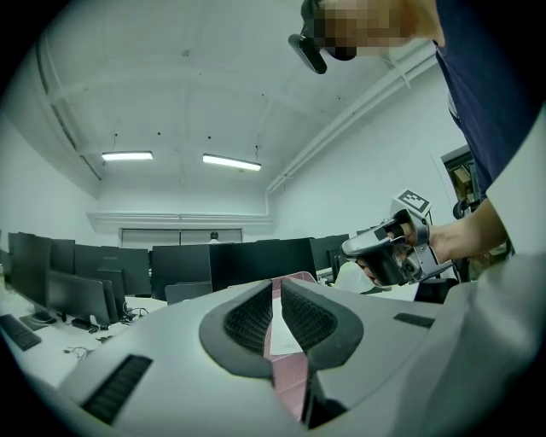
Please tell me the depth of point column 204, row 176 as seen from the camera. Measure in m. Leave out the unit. 3.239
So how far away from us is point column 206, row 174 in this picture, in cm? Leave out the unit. 320.5
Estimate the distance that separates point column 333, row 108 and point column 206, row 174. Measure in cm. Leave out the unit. 334.9
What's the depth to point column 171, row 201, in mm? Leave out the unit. 2735
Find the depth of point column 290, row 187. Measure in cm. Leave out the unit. 336.9
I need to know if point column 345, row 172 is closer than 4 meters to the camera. Yes
